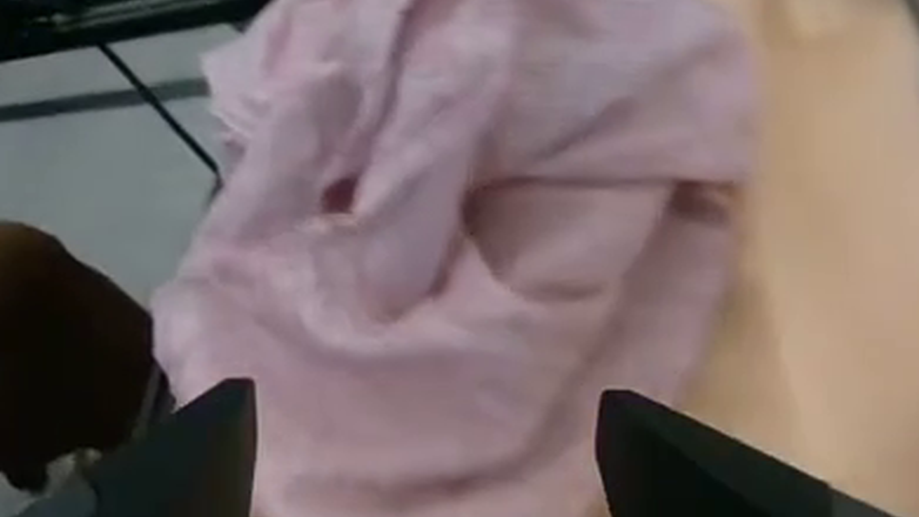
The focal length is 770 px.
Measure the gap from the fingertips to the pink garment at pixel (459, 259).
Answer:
The fingertips are 21.2 centimetres from the pink garment at pixel (459, 259).
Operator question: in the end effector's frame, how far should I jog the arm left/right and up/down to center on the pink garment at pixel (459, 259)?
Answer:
The in-plane displacement from the gripper axis to the pink garment at pixel (459, 259) amounts to 3.0 centimetres to the right and 4.5 centimetres down.
